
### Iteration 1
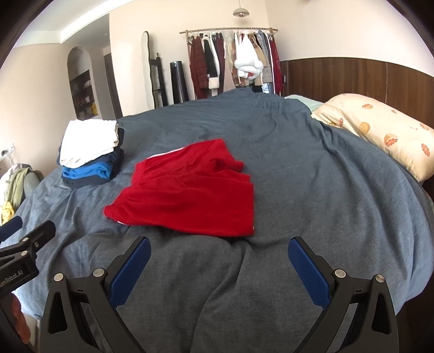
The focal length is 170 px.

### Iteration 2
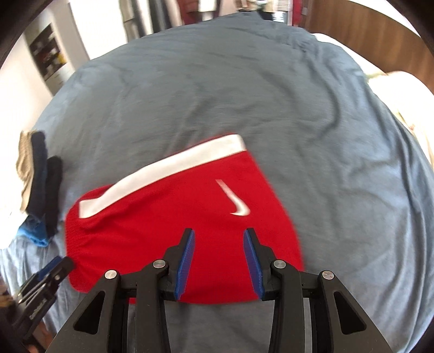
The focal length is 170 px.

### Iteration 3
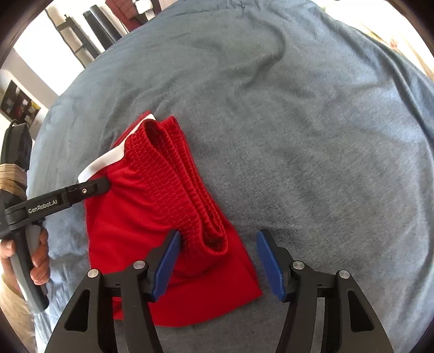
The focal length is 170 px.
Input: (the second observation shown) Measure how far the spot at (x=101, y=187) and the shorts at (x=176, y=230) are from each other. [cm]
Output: 14.9 centimeters.
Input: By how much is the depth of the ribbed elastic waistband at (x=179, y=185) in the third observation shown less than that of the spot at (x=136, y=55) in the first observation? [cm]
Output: 124.9 centimeters.
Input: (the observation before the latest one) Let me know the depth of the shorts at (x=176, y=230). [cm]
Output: 17.0 centimeters.
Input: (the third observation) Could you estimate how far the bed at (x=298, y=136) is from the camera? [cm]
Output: 12.4 centimeters.
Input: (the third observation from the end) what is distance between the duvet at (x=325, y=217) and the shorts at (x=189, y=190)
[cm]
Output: 23.5 centimeters.
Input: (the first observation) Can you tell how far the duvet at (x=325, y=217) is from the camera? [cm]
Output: 21.0 centimeters.
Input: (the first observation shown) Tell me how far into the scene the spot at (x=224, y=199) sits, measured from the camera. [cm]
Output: 27.9 centimeters.
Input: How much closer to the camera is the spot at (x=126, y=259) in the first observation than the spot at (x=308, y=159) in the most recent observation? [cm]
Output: 4.0 centimeters.
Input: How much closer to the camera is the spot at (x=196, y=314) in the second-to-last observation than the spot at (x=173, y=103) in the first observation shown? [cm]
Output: 166.9 centimeters.
